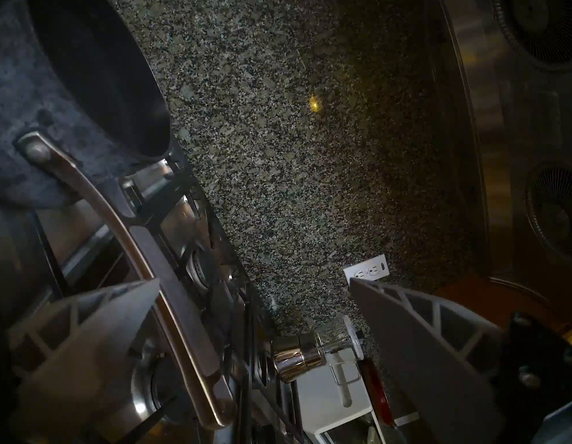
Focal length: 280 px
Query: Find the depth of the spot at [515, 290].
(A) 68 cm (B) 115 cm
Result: A
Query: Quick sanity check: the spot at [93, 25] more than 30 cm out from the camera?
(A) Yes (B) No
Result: B
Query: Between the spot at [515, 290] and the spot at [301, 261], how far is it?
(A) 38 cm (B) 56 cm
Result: B
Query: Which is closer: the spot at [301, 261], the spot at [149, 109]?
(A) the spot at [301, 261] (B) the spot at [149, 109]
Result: B
